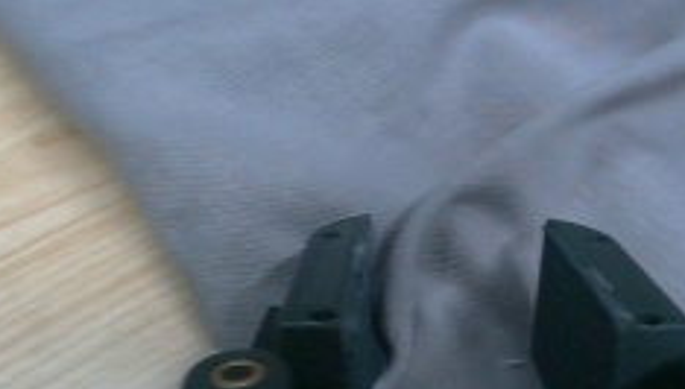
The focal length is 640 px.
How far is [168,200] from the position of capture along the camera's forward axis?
0.105 m

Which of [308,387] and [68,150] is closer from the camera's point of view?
[308,387]

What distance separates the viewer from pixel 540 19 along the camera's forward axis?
148 mm

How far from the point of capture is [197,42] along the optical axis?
5.07 inches

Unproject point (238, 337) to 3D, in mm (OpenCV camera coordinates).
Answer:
(-15, 22, 96)

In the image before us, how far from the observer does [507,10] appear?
147mm

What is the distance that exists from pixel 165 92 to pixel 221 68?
0.039ft

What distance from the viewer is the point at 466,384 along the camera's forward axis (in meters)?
0.093

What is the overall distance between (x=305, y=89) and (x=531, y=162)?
45 millimetres

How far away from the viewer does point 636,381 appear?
0.070m

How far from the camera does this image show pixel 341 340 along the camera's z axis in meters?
0.074

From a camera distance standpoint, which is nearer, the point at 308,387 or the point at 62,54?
the point at 308,387

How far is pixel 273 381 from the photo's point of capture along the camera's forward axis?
69 mm

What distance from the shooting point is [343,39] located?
132 mm

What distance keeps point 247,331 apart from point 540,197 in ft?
0.186

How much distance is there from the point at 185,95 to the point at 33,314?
47mm

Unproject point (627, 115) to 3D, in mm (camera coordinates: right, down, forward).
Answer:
(60, -16, 130)

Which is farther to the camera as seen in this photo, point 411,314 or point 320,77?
point 320,77

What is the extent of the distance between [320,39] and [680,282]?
0.082 m

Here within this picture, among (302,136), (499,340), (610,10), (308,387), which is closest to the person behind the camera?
(308,387)

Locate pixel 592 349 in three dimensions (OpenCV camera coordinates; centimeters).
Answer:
(3.1, 1.9, 7.5)

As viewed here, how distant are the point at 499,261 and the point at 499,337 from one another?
0.044 feet

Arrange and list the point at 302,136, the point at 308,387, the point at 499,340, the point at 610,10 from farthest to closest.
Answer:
the point at 610,10 → the point at 302,136 → the point at 499,340 → the point at 308,387
